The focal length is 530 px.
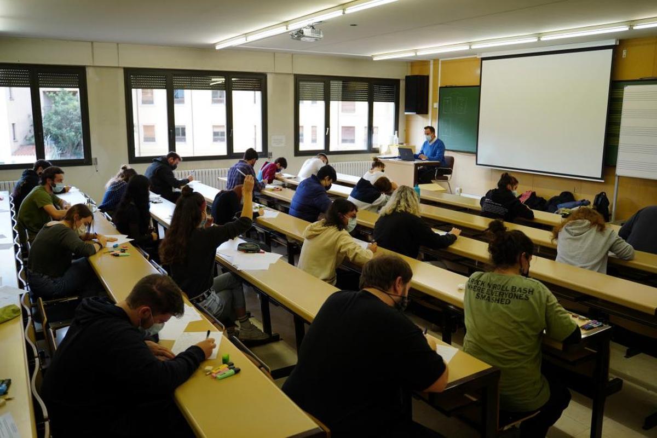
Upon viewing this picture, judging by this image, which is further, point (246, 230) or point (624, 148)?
point (624, 148)

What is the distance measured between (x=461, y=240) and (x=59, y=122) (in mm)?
7541

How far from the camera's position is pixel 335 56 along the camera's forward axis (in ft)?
37.8

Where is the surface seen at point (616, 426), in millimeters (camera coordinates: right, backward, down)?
(1818, -3328, 1310)

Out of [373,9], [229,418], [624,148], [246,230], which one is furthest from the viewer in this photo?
[624,148]

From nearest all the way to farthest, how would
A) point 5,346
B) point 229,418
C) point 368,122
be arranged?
point 229,418 < point 5,346 < point 368,122

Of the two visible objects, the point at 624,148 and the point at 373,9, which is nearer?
the point at 373,9

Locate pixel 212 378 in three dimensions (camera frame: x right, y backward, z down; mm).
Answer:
(-525, -2391, 720)

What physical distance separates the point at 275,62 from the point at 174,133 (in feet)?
8.40

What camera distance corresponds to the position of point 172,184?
792 centimetres

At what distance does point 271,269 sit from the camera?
401 centimetres

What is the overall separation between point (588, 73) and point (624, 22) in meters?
1.87

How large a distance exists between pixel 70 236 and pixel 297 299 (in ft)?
6.67

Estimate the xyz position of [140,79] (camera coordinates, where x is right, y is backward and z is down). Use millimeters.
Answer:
(-3463, -9719, -2566)

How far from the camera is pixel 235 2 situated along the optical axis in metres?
5.78

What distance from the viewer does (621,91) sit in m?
8.52

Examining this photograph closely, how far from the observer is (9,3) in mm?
5688

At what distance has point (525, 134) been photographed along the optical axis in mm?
10023

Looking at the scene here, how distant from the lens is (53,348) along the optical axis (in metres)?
2.87

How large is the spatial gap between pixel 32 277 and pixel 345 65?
9.13 metres

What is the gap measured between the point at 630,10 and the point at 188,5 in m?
5.09

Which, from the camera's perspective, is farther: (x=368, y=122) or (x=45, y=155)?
(x=368, y=122)

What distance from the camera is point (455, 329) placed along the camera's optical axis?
3.84 m
